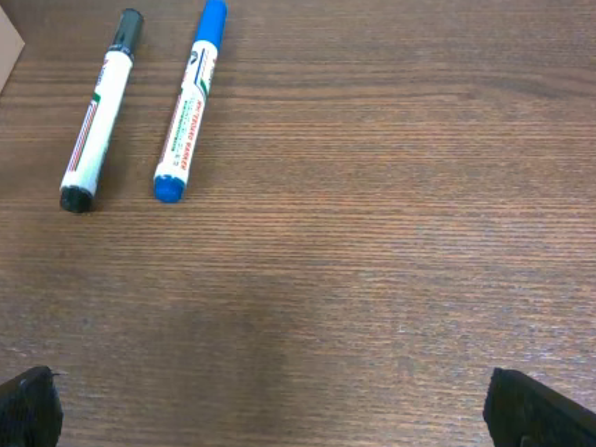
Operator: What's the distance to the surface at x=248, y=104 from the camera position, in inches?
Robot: About 9.9 in.
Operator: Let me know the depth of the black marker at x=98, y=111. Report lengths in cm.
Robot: About 23.4 cm.
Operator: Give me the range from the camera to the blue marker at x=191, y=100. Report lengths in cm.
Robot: About 23.4 cm.
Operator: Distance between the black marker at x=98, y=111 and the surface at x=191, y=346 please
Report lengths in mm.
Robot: About 135 mm.
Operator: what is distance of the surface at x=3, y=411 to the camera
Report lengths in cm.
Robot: About 7.3 cm.
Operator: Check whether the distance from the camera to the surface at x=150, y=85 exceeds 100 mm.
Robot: Yes.
